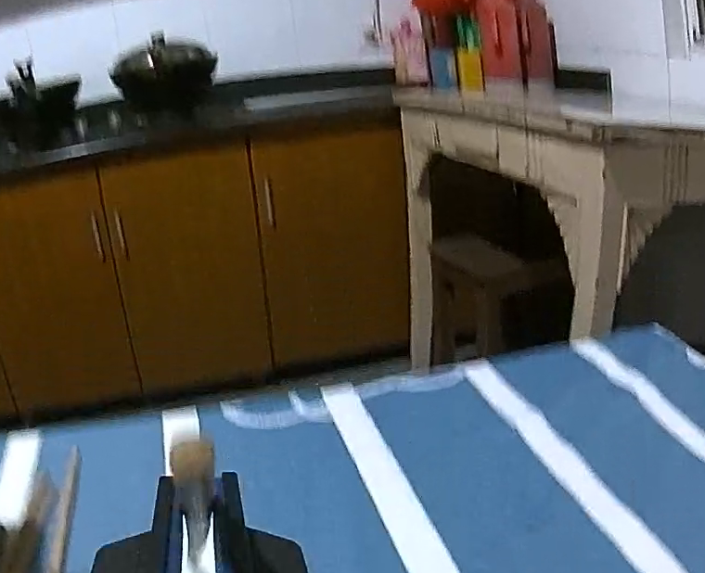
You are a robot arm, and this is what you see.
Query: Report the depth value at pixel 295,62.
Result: 1.90 m
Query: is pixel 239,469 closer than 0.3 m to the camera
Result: no
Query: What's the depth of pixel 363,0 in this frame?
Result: 1.90 m
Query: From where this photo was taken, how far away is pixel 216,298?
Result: 1.49 m
